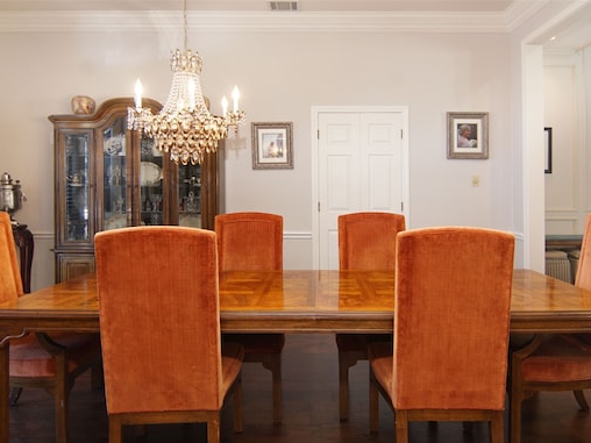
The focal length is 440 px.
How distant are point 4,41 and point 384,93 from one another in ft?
12.0

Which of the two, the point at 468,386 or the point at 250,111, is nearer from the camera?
the point at 468,386

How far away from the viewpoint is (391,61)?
4167 millimetres

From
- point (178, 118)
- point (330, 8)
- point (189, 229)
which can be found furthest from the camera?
point (330, 8)

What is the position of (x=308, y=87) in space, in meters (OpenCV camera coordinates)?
(0.13, -1.28, 4.16)

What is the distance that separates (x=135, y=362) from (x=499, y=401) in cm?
120

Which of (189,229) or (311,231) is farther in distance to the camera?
(311,231)

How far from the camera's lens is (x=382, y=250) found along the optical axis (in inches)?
100

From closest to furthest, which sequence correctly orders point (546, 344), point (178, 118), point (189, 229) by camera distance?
point (189, 229)
point (546, 344)
point (178, 118)

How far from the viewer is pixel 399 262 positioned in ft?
4.48

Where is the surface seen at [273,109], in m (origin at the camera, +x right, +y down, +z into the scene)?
(-0.21, -1.07, 4.16)

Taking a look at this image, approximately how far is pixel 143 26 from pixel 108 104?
36.5 inches

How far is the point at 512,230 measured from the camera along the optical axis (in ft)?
13.7

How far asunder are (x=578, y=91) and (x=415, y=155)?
2.25m

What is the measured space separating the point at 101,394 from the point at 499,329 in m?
2.09

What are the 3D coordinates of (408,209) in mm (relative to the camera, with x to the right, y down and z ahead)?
(1097, -113, 4235)

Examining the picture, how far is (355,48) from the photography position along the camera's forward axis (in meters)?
4.15

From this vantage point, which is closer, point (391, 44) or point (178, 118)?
point (178, 118)

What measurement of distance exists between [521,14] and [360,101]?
5.14ft

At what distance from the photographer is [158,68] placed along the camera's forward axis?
4.13 metres

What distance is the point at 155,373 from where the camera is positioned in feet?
4.67

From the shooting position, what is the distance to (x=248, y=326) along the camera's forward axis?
154cm

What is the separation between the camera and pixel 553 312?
1521 millimetres
